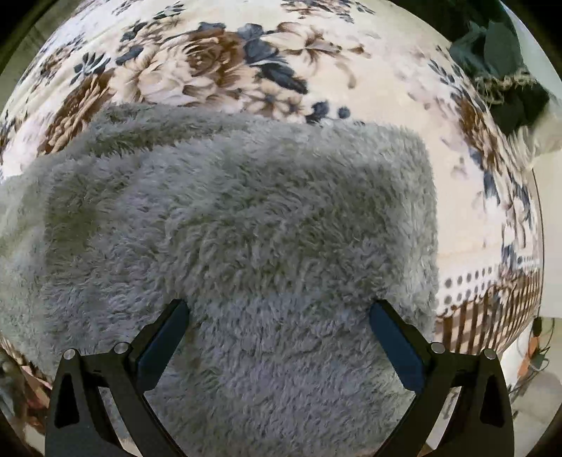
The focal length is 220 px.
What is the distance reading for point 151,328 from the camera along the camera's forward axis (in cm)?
8.0

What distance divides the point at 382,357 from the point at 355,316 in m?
0.039

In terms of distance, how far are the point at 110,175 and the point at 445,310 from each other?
36.0cm

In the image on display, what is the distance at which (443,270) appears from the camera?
0.669 ft

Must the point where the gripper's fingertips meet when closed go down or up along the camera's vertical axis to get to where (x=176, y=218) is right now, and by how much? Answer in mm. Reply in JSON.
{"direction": "up", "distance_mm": 48}

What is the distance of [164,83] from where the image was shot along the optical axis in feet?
0.631

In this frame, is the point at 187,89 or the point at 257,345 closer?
the point at 257,345

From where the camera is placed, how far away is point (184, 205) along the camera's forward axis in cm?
11.2

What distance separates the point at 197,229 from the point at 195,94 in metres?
0.187

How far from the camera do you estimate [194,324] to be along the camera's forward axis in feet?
0.365

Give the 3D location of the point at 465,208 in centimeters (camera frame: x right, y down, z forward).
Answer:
(25.6, -4.2, 21.5)

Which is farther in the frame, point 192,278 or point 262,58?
point 262,58

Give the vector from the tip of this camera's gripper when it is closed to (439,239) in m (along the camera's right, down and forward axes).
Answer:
(0.187, -0.037, 0.077)

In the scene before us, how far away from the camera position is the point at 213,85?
0.645ft

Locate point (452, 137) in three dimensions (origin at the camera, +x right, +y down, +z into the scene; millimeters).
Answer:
(260, -153, 222)

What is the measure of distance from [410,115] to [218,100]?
0.243 metres

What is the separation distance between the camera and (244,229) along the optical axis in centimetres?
11.4

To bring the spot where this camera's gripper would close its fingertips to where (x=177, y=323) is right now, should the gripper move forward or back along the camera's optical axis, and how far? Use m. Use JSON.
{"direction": "back", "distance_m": 0.032}

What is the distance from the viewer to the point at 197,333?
0.111 meters

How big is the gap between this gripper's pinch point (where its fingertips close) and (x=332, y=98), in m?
0.221

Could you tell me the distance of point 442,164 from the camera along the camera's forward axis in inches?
8.46

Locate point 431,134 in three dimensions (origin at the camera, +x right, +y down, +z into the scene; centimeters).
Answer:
(20.7, -14.4, 21.7)

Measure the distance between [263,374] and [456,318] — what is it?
0.855ft

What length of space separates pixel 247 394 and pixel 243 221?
107 millimetres
